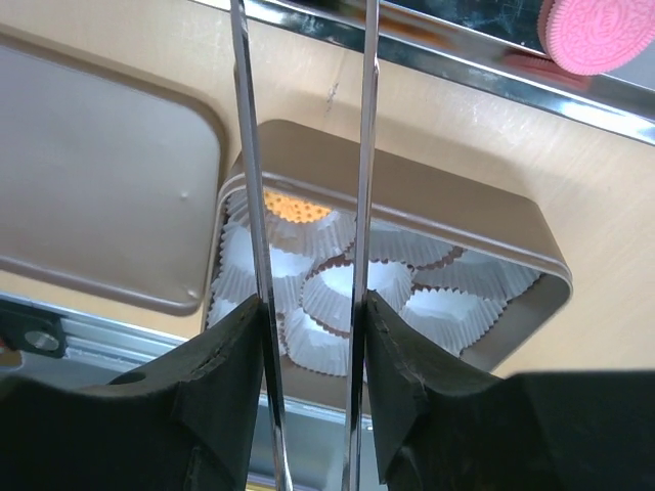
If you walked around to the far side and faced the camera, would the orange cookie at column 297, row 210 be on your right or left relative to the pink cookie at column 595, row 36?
right

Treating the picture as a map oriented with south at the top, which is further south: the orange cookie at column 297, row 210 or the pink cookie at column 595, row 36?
the pink cookie

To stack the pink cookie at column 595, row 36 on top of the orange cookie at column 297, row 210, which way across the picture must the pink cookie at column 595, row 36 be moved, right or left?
left

